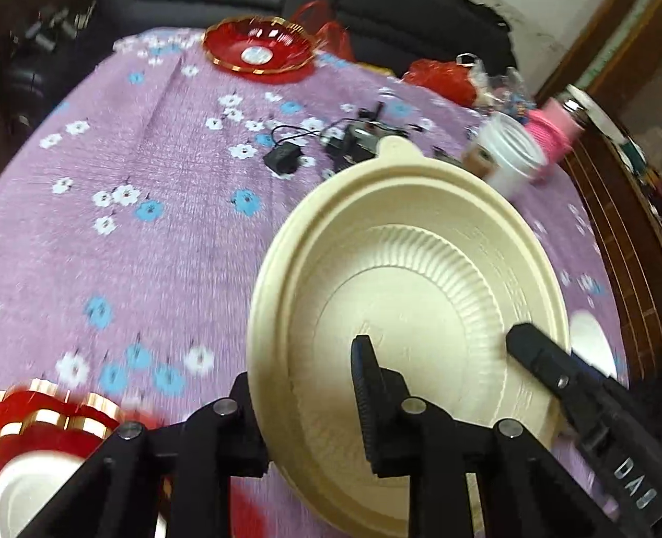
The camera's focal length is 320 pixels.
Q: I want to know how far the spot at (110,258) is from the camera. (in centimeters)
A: 20.5 cm
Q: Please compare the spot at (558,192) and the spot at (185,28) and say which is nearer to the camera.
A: the spot at (558,192)
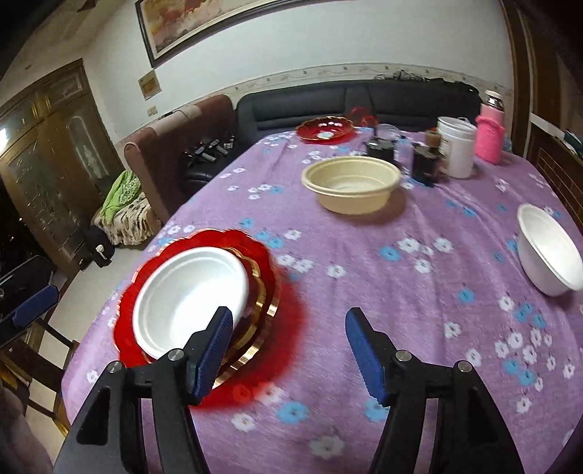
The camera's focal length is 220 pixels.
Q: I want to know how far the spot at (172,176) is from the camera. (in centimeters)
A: 121.2 cm
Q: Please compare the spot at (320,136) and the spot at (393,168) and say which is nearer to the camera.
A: the spot at (393,168)
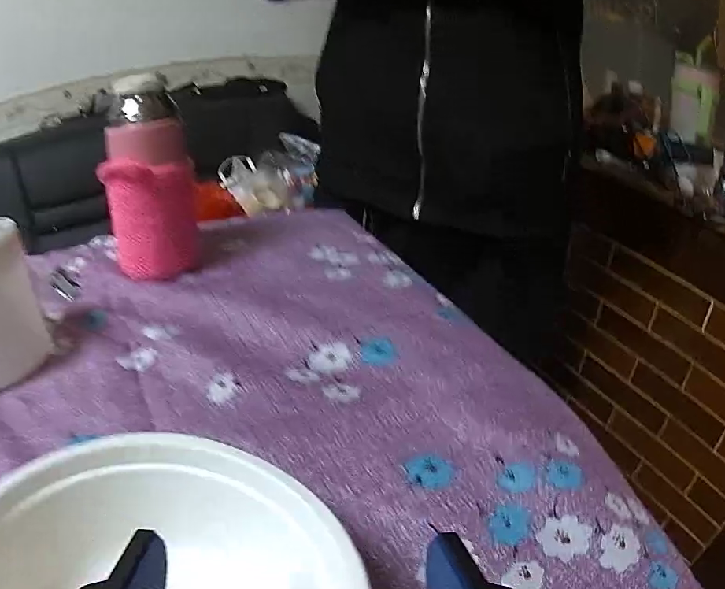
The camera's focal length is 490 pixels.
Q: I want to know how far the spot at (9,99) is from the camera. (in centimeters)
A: 114.2 cm
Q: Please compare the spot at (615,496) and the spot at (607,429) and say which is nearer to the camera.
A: the spot at (615,496)
